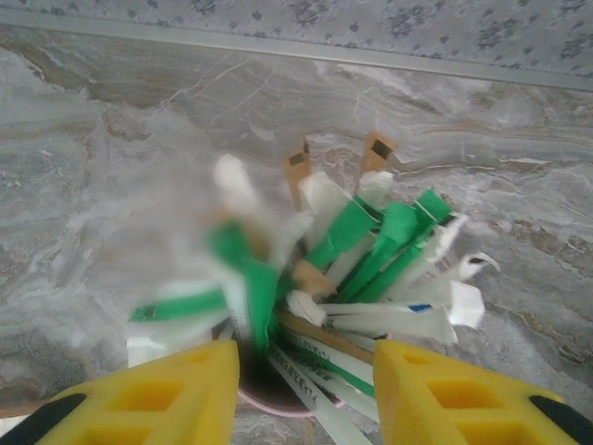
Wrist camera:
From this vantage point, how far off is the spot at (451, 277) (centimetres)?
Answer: 15.4 cm.
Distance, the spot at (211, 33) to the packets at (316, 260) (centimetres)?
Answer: 36.8 cm.
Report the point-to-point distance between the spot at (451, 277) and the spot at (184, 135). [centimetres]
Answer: 31.7 cm.
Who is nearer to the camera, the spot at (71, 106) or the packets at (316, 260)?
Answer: The packets at (316, 260).
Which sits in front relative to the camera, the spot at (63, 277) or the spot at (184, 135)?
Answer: The spot at (63, 277).
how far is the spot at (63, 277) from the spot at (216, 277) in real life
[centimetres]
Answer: 28.1 cm.
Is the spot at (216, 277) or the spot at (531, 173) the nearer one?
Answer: The spot at (216, 277).
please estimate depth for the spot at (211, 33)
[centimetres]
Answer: 42.9 cm.
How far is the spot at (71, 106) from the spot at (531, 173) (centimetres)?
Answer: 52.3 cm.
